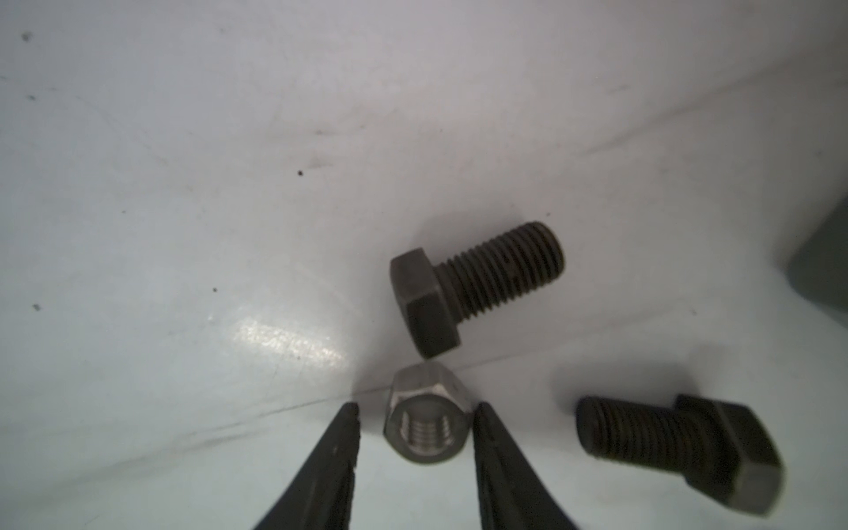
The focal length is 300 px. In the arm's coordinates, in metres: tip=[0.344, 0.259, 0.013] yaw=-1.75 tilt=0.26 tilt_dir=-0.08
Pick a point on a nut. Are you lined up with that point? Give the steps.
Nut: pixel (426, 426)
Spot straight below the gripper: (416, 424)
Gap right in the image ≈ 0.003 m
Gap up in the image ≈ 0.004 m
Image right, in the arm's axes = (cos(yaw), sin(yaw)) = (cos(-1.75), sin(-1.75)) = (-0.178, -0.984)
Image up, in the arm's axes = (-sin(yaw), cos(yaw)) = (0.984, -0.178)
Move = gap right * image right + gap up * image up = 0.003 * (-0.178, -0.984) + 0.004 * (0.984, -0.178) = (0.003, -0.004) m
Goal = tip + move = (0.344, 0.259) + (0.003, -0.004) = (0.347, 0.255) m
Distance to move = sqrt(0.003^2 + (-0.004)^2) = 0.005 m
Lined up (within 0.02 m)? 0.005 < 0.02, so yes
